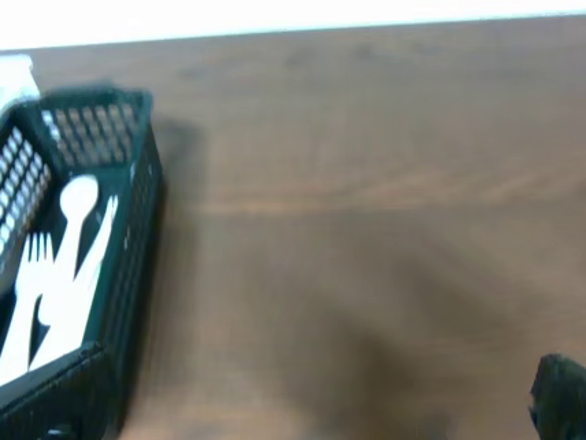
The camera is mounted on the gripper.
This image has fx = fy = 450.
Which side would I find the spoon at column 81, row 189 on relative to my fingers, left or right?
From what I can see, left.
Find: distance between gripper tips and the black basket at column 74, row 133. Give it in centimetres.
The gap is 40.8 centimetres.
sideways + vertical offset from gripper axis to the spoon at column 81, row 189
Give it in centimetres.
It's 23.1 centimetres to the left and 7.7 centimetres down in the gripper's frame.
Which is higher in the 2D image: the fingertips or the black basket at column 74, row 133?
In the 2D image, the black basket at column 74, row 133 appears higher than the fingertips.
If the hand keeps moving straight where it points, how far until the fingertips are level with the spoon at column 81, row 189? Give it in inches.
Looks like 12.7 inches.
